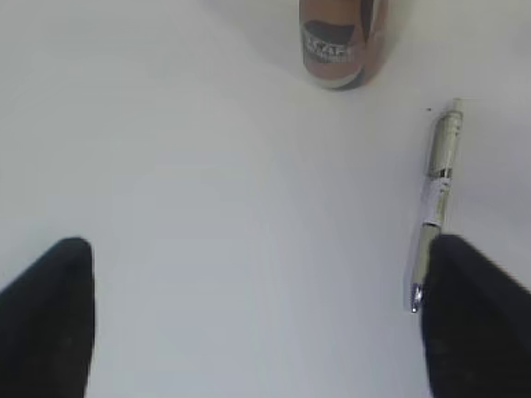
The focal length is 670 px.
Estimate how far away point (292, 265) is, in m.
0.43
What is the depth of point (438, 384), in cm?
11.1
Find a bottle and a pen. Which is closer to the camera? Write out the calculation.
Bottle: at (343, 2), depth ≈ 39.6 cm
Pen: at (446, 129), depth ≈ 45.5 cm
Compare the depths: 39.6 < 45.5
Closer: bottle
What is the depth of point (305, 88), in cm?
49.0
